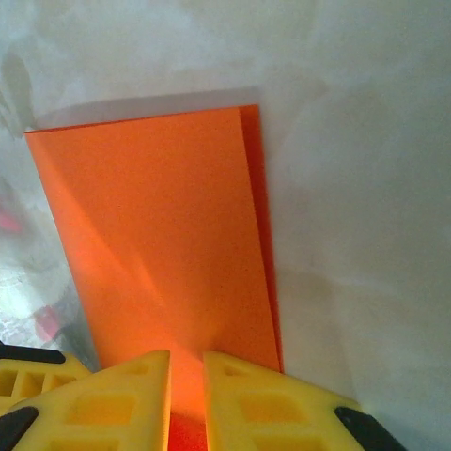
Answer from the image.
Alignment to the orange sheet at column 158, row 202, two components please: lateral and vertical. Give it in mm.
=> To aim the arm at the orange sheet, jog it 8 millimeters left and 41 millimeters up.
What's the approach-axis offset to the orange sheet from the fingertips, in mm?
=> Counting only the direction the gripper points, the orange sheet is ahead of the jaw tips by 10 millimeters.
